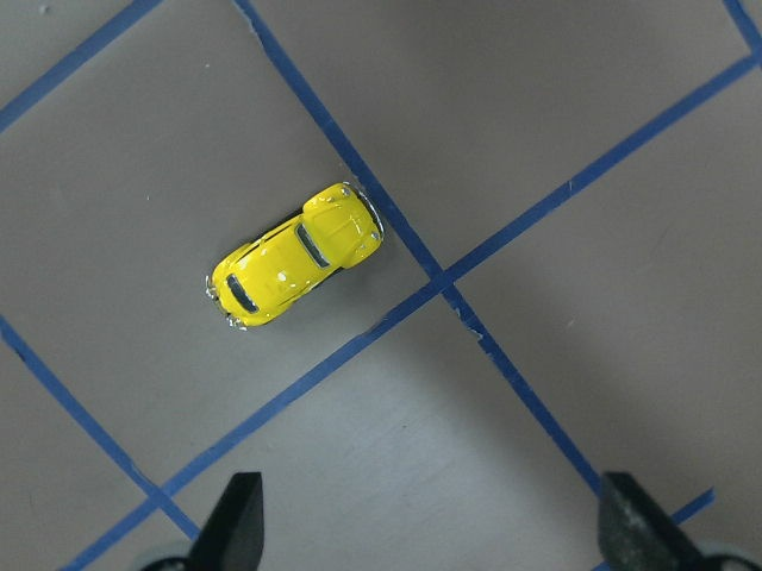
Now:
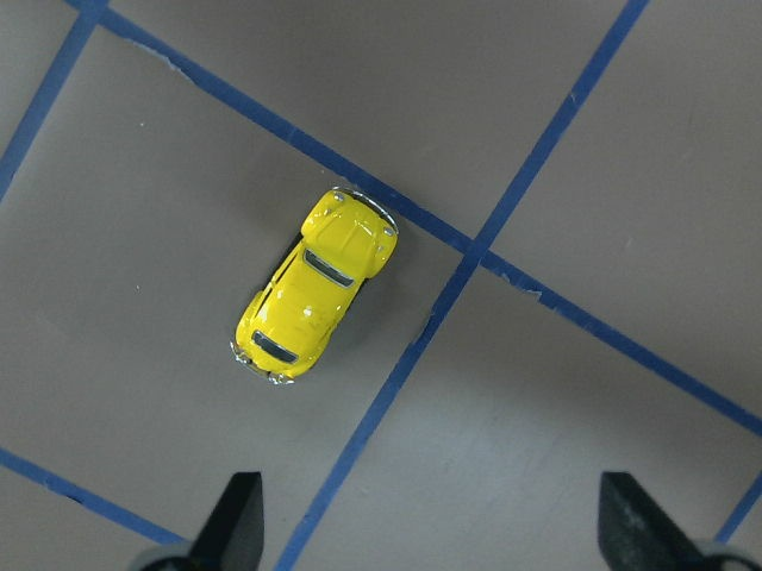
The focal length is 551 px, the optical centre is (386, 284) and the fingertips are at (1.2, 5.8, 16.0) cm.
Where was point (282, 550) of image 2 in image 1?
[180, 469]
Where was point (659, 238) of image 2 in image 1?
[597, 327]
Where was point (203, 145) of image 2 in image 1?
[250, 104]
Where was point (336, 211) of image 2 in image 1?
[338, 202]
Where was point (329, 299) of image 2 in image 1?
[303, 272]
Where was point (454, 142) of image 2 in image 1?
[457, 182]
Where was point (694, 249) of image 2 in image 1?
[623, 346]
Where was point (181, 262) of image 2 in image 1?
[192, 193]
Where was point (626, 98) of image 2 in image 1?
[615, 202]
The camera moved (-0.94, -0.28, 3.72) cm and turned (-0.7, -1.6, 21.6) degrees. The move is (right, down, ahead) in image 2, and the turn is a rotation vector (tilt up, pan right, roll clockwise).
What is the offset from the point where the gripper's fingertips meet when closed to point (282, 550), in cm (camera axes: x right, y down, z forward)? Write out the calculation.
In image 1: (180, 469)
Lens distortion: small
Corrected for the turn = (180, 469) rotated by (0.7, 1.6, -21.6) degrees = (278, 519)
Shift in y = 519 − 550 = -31 px
Pixels from centre = 519 − 284 = 235 px
Depth = (focal length × move down − pixels from centre × move ahead) / shift = (551 × (-0.28) − 235 × 3.72) / (-31) = (-154.28 − 874.2) / (-31) = -1028.48 / (-31) = 33.2 cm
Right of the camera = (x − centre x) × depth / focal length = (282 − 386) × 33.2 / 551 = -6.3 cm
Down from the camera = (y − centre y) × depth / focal length = (550 − 284) × 33.2 / 551 = 16.0 cm
Offset = (right, down, depth) − fingertips = (-6.3, 16.0, 33.2) − (1.2, 5.8, 16.0) = (-7.5, 10.2, 17.2) cm
Between the fingers? no
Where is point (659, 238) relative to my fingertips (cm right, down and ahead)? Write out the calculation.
In image 1: (597, 327)
Lens distortion: small
Corrected for the turn = (597, 327) rotated by (0.7, 1.6, -21.6) degrees = (614, 236)
Shift in x = 614 − 659 = -45 px
Pixels from centre = 614 − 386 = 228 px
Depth = (focal length × move right − pixels from centre × move ahead) / shift = (551 × (-0.94) − 228 × 3.72) / (-45) = (-517.94 − 848.16) / (-45) = -1366.1 / (-45) = 30.4 cm
Right of the camera = (x − centre x) × depth / focal length = (659 − 386) × 30.4 / 551 = 15.1 cm
Down from the camera = (y − centre y) × depth / focal length = (238 − 284) × 30.4 / 551 = -2.5 cm
Offset = (right, down, depth) − fingertips = (15.1, -2.5, 30.4) − (1.2, 5.8, 16.0) = (13.9, -8.3, 14.4) cm
Between the fingers? no
